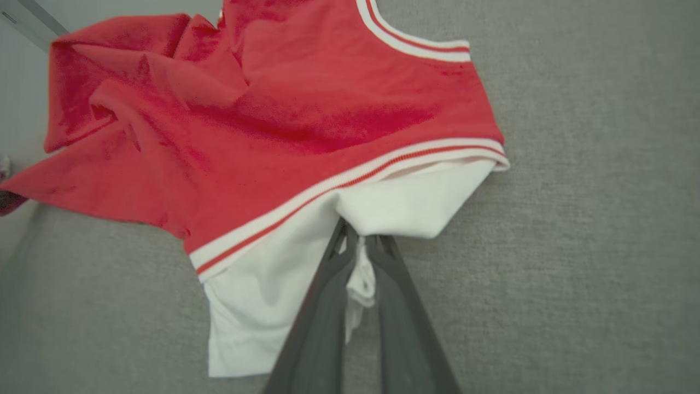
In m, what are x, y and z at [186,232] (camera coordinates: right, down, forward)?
(-0.095, 0.021, 0.156)

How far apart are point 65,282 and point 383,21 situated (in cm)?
30.5

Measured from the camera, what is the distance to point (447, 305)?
0.366 feet

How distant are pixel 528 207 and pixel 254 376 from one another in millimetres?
147

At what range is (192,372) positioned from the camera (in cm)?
13.5

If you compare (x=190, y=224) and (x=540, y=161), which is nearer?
(x=540, y=161)

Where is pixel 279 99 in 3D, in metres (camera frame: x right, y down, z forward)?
(-0.040, -0.056, 0.156)

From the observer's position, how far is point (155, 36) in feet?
0.830

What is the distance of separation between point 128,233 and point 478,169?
8.73 inches

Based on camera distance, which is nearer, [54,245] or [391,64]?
[391,64]

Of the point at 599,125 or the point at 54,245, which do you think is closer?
the point at 599,125

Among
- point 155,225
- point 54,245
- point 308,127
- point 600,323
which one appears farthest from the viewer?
point 54,245

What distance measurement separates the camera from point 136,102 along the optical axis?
0.705ft

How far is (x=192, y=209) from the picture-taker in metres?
0.162

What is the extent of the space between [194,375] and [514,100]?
220 millimetres

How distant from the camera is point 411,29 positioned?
0.194 meters

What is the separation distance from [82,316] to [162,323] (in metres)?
0.076

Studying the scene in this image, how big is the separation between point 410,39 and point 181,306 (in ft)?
0.717

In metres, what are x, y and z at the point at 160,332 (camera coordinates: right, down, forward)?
(-0.105, 0.076, 0.148)

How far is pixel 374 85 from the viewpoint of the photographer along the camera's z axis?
0.544ft

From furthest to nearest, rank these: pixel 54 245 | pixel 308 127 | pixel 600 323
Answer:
pixel 54 245 > pixel 308 127 > pixel 600 323

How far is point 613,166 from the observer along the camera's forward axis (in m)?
0.115

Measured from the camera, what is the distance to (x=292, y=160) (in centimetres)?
15.8
